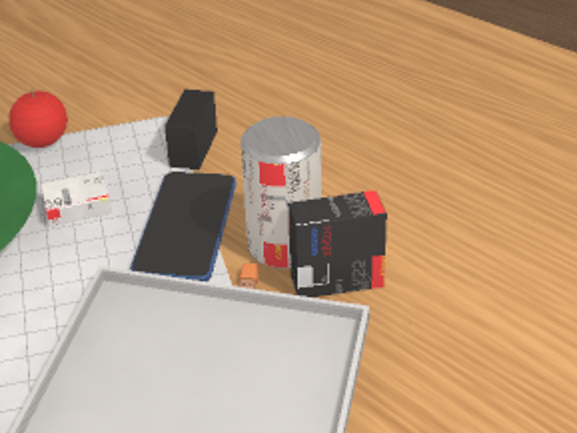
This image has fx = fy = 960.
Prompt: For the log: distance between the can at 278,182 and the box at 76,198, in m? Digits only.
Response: 0.225

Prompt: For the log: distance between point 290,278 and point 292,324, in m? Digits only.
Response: 0.059

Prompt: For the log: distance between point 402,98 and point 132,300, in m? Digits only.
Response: 0.404

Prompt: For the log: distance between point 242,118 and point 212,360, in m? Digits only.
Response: 0.351

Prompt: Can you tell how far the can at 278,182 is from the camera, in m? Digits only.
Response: 0.788

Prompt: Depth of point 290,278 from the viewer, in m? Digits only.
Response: 0.844

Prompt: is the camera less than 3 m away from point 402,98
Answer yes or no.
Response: yes

